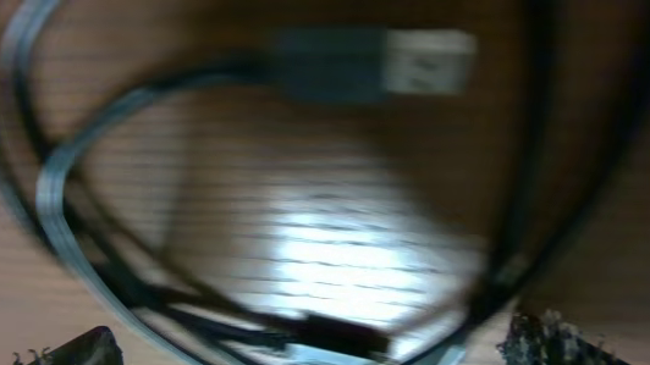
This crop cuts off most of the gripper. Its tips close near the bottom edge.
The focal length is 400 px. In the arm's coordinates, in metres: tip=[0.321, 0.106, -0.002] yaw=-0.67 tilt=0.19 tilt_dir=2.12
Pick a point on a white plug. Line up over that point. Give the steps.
White plug: pixel (429, 55)
Where the gripper would land: (313, 331)
Offset right in the picture ~ 0.022 m
Offset up in the picture ~ 0.069 m
Picture right, in the arm's axes = (cos(yaw), sin(yaw)) = (cos(-0.67), sin(-0.67)) = (0.784, -0.621)
Picture up, in the arm's axes = (-sin(yaw), cos(yaw)) = (0.621, 0.784)
Move = offset right * picture right + offset up * picture up = 0.022 * (0.784, -0.621) + 0.069 * (0.621, 0.784) = (0.060, 0.040) m
New position = tip + move = (0.321, 0.106) + (0.060, 0.040) = (0.381, 0.146) m
Length of the move = sqrt(0.060**2 + 0.040**2) = 0.072 m
Lined up to begin with (within 0.02 m)? 0.072 >= 0.02, so no
